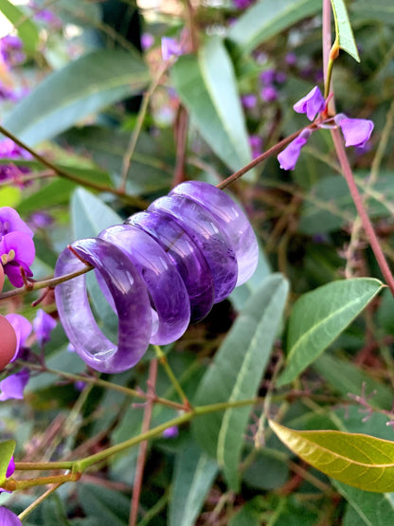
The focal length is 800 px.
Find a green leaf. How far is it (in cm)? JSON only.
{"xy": [240, 374], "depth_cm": 17.2}
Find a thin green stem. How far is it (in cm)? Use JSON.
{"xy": [103, 385], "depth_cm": 15.5}
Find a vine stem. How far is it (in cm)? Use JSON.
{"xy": [261, 158], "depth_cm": 11.6}
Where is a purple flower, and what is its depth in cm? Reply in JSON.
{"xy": [19, 331], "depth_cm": 13.2}
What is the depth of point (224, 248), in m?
0.109
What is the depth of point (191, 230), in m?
0.109
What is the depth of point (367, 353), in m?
0.236
